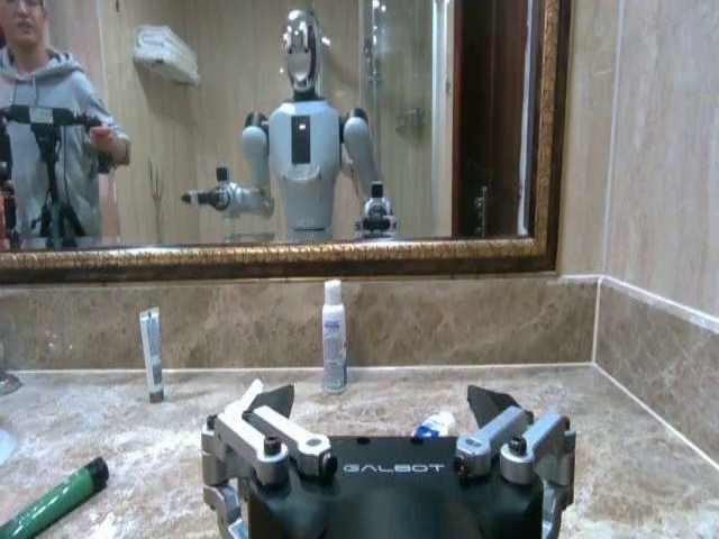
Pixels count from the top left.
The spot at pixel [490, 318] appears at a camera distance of 67.1 cm.
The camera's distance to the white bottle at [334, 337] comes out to 59.6 cm.
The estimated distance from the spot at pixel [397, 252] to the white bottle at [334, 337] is 15.9 cm.
